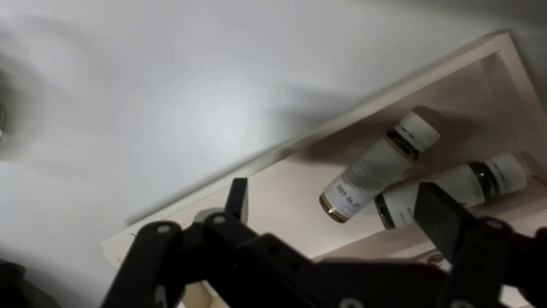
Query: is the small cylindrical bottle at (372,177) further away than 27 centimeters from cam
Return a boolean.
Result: False
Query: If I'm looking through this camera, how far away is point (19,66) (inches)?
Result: 9.2 inches
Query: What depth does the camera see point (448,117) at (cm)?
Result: 18.8 centimeters
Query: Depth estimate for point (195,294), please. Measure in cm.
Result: 24.5 centimeters
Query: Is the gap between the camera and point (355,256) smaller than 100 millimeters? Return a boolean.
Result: False
